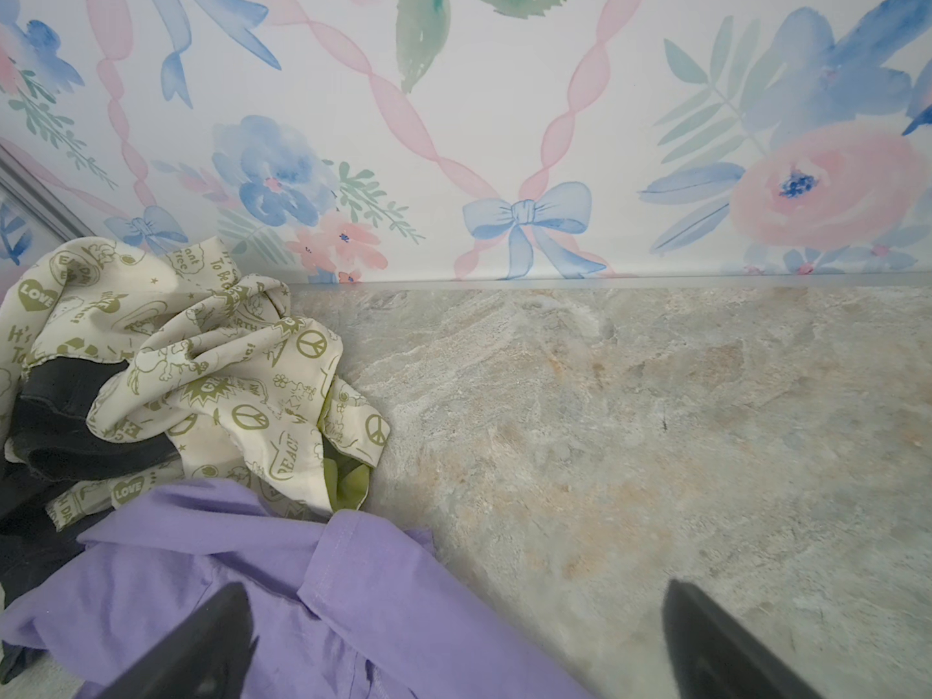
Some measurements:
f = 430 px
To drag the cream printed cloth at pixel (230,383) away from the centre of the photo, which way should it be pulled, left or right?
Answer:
Left
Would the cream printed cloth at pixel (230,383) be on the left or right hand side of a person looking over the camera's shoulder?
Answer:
Left
